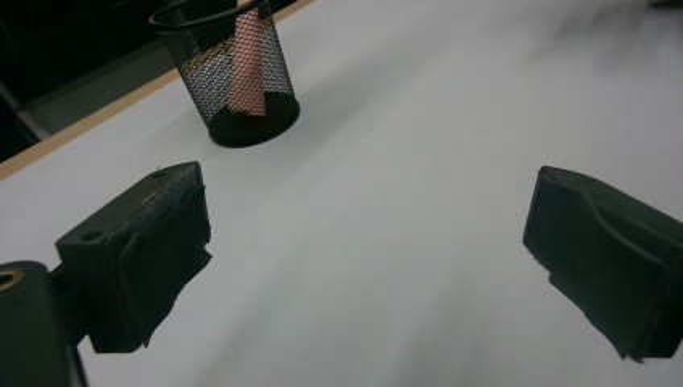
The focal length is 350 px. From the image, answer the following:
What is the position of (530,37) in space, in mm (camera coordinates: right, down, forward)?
(191, -157, 351)

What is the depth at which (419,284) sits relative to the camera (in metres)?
0.167

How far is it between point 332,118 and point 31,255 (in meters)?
0.235

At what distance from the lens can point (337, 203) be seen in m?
0.218

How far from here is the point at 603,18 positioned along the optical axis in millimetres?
357

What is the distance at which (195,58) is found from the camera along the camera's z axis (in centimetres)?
24.2

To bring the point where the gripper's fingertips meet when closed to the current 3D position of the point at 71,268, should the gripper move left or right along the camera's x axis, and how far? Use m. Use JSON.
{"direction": "left", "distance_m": 0.059}

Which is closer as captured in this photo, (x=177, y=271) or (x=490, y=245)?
(x=177, y=271)

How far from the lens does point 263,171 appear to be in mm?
256

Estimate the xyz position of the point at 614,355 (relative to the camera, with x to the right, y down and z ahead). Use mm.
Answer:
(103, 61, 130)

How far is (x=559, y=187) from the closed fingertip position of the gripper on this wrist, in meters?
0.052

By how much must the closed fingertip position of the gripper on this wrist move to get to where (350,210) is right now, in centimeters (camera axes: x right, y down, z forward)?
(-0.5, 0.8, 10.0)

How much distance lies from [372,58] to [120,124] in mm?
277

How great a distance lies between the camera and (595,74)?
0.911 feet

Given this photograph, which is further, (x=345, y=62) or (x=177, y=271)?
(x=345, y=62)

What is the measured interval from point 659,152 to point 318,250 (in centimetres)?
20.7

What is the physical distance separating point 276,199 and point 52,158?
0.262m

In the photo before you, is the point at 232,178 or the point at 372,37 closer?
the point at 232,178

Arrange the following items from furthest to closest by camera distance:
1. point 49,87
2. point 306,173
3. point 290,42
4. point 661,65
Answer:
point 49,87 > point 290,42 > point 661,65 > point 306,173

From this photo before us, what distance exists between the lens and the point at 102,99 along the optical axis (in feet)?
4.912

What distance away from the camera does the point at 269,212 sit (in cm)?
22.4

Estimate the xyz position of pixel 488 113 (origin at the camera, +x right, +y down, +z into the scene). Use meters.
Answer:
(0.111, -0.060, 0.262)

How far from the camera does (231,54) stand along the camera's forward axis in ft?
0.797

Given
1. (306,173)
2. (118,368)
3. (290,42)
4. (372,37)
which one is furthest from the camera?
(290,42)

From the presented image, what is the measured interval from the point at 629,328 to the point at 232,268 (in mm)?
173

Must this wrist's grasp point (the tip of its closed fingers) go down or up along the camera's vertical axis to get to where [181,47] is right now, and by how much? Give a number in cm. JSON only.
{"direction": "up", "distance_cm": 10.1}

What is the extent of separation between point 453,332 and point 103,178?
294 millimetres
